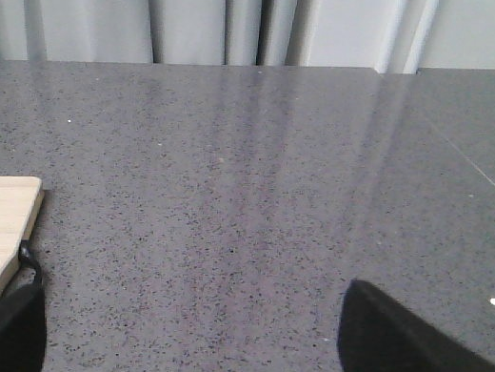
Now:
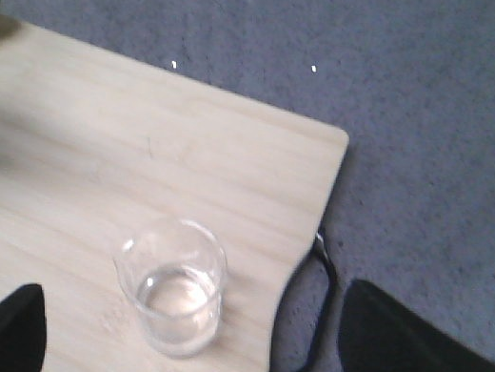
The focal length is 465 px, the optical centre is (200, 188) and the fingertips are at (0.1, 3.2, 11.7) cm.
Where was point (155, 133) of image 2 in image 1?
out of view
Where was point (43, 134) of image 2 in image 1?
out of view
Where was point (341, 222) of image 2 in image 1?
[47, 238]
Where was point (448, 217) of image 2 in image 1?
[128, 212]
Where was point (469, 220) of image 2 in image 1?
[143, 209]
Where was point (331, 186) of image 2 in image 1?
[29, 212]
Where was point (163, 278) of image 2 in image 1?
out of view
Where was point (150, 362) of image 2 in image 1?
out of view
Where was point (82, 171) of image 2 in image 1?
out of view
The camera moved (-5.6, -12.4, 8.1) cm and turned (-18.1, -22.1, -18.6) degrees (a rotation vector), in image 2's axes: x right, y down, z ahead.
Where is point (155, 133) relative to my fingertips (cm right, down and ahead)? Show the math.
Match in image 1: out of view, so can't triangulate
Depth ≈ 33.7 cm
Right of the camera = (x − centre x) × depth ÷ focal length = (155 − 200) × 33.7 ÷ 465 = -3.3 cm
Down from the camera = (y − centre y) × depth ÷ focal length = (133 − 188) × 33.7 ÷ 465 = -4.0 cm
Offset = (right, down, depth) − fingertips = (-3.3, -4.0, 33.7) − (0.1, 3.2, 11.7) = (-3.4, -7.2, 22.0) cm
Would the fingertips close on that exact spot? no
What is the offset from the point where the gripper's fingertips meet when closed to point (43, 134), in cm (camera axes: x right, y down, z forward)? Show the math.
Match in image 1: out of view, so can't triangulate
Depth ≈ 33.5 cm
Right of the camera = (x − centre x) × depth ÷ focal length = (43 − 200) × 33.5 ÷ 465 = -11.3 cm
Down from the camera = (y − centre y) × depth ÷ focal length = (134 − 188) × 33.5 ÷ 465 = -3.9 cm
Offset = (right, down, depth) − fingertips = (-11.3, -3.9, 33.5) − (0.1, 3.2, 11.7) = (-11.4, -7.1, 21.8) cm
Would the fingertips close on that exact spot? no
